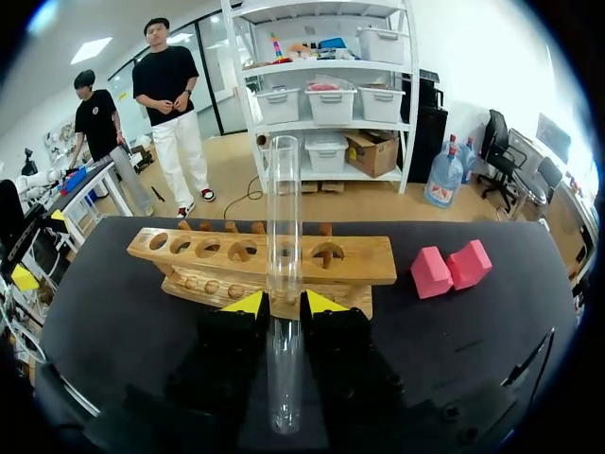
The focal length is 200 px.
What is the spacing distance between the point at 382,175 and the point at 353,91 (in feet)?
2.29

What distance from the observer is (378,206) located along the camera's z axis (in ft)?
4.49

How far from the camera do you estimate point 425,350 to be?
0.12 metres

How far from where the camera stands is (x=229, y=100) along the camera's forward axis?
2762 mm

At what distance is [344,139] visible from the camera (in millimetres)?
1361

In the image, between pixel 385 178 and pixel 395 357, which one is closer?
pixel 395 357

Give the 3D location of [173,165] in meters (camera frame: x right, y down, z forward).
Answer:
(-0.926, -0.429, 1.356)

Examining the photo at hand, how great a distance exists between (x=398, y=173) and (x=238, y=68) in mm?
1389

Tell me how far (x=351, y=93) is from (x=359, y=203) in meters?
0.79

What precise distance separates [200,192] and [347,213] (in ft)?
4.39

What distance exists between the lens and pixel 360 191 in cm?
151.8

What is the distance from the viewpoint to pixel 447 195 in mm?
1157

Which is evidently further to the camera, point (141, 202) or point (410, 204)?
point (141, 202)

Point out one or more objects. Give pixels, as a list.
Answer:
- clear test tube [285, 237]

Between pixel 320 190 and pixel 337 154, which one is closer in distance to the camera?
pixel 337 154

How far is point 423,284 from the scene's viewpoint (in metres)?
0.16

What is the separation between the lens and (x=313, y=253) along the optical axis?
134 millimetres

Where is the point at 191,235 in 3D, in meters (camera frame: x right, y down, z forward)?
(-0.085, 0.014, 0.158)
